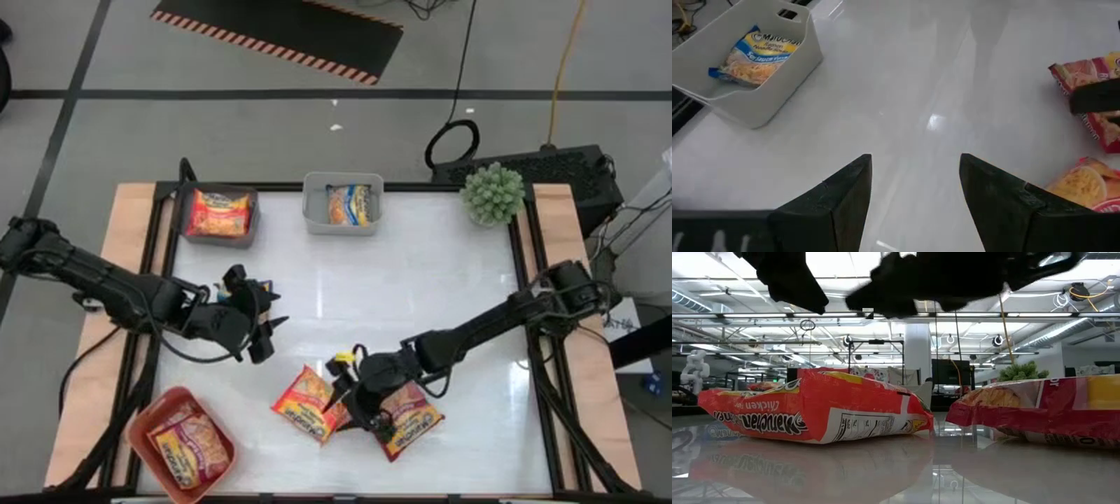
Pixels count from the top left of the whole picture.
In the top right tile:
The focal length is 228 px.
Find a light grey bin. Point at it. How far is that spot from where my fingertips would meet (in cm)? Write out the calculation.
Where the fingertips would meet: pixel (919, 167), depth: about 11.0 cm
Light grey bin: pixel (785, 73), depth: about 32.8 cm
Forward = object depth - fingertip depth = 32.8 - 11.0 = 21.8 cm
Right of the fingertips: about -17.3 cm
Down from the fingertips: about -9.9 cm
Straight-line distance = sqrt(forward^2 + right^2 + down^2) = sqrt(21.8^2 + (-17.3)^2 + (-9.9)^2) = 29.5 cm
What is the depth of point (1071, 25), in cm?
39.9
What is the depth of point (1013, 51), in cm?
37.7
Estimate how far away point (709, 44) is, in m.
0.340
